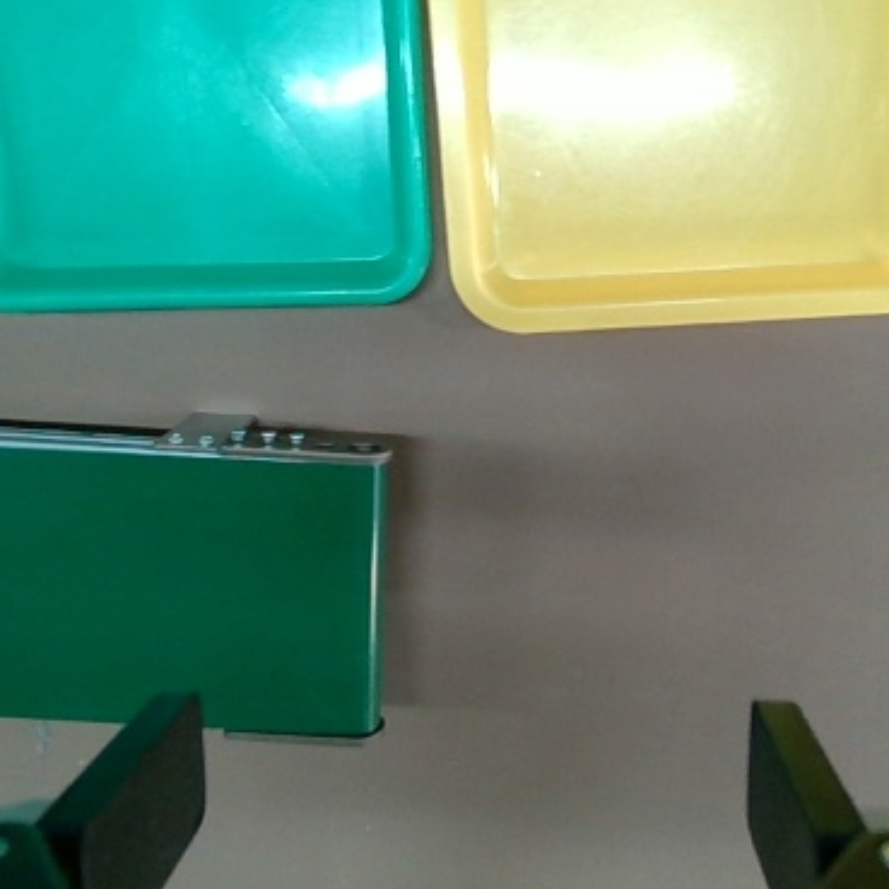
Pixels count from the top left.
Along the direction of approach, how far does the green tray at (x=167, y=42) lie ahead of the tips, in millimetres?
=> 342 millimetres
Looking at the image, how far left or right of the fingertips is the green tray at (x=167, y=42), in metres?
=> Left: 0.182 metres
